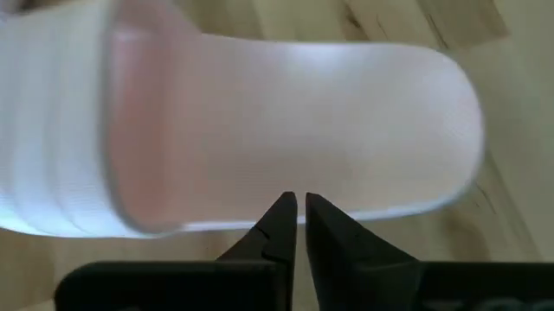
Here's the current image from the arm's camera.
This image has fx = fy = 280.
Q: I'd like the distance from the camera to the pale pink rubber slide at (286,130). Tell me briefly.
A: Roughly 0.145 m.
Q: Which lies at a shorter distance from the camera: pixel (540,283) or pixel (287,82)? Tell me briefly.
A: Pixel (540,283), it seems.
Q: Estimate depth: pixel (302,269). Tell me briefly.
A: Close to 0.131 m.
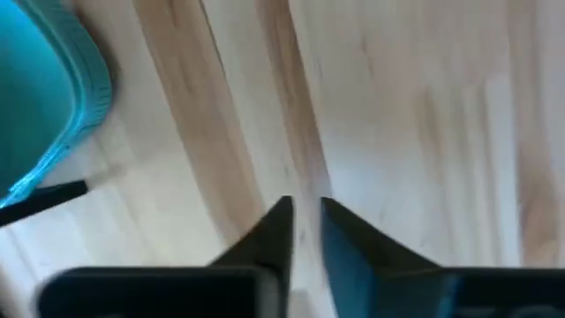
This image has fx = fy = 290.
Q: I'd like the distance from the camera to the green slides at (36,97). Tell me briefly.
A: Roughly 0.179 m.
Q: Which lies at a shorter distance from the camera: pixel (384,38) or pixel (18,189)? Tell me briefly.
A: Pixel (384,38), it seems.
Q: Estimate depth: pixel (304,230). Tell me briefly.
A: Close to 0.173 m.
